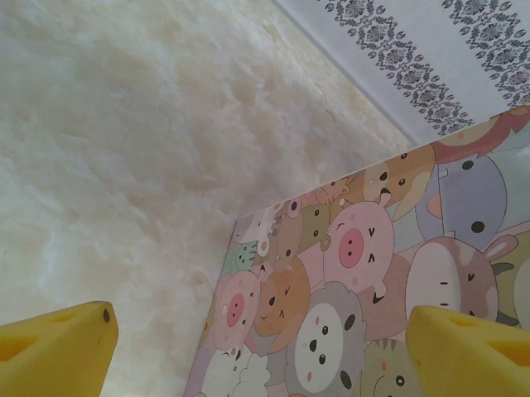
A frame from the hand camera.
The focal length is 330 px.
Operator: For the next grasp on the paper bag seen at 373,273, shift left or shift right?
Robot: The paper bag seen at 373,273? right.
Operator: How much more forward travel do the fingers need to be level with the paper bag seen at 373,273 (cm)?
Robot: Still 8.1 centimeters.
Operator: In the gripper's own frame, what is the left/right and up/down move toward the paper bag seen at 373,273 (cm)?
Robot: Shift 6.4 centimeters right and 4.7 centimeters down.
